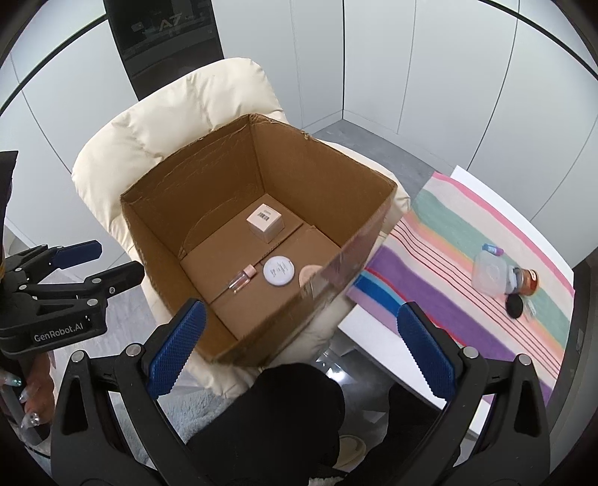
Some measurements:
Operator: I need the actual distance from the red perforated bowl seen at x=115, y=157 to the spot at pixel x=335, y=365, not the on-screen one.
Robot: I can't spot any red perforated bowl.
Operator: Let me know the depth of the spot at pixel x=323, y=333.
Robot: 39.0 cm
